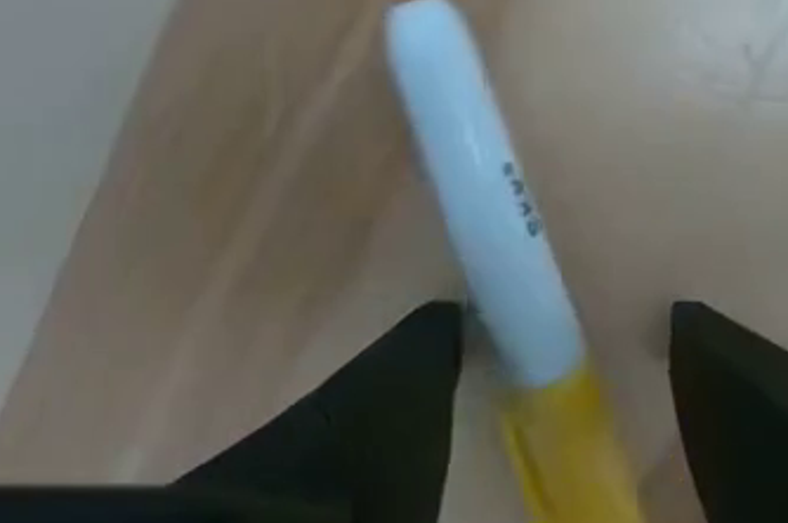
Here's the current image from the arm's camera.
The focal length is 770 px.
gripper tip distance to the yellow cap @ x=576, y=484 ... 2.2 cm.
